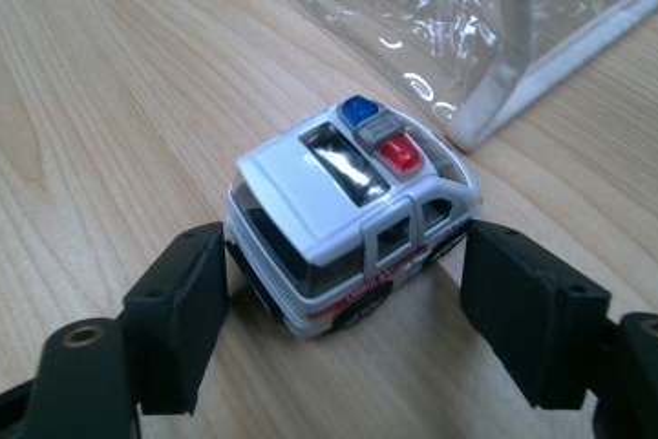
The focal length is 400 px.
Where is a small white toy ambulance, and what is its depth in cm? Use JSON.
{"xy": [357, 198], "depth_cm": 8.1}
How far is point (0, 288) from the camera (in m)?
0.108
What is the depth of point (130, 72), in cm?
14.5
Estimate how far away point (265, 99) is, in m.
0.138
